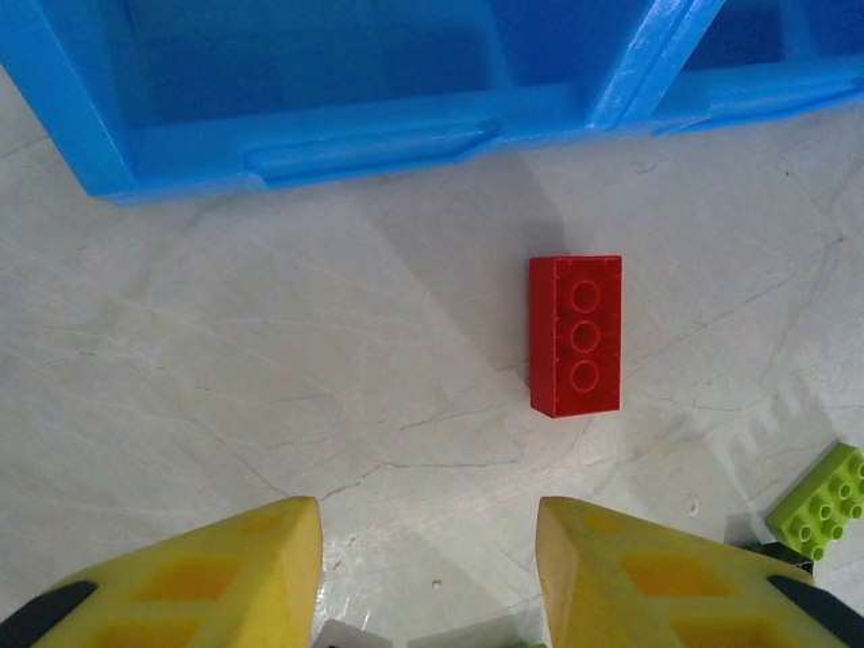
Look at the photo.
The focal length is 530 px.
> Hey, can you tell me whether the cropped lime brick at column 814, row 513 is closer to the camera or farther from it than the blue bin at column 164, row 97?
farther
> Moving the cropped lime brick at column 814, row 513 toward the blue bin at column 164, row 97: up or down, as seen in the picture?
up
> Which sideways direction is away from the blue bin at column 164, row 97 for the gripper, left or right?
right
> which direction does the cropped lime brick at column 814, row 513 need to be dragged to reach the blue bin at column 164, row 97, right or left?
left
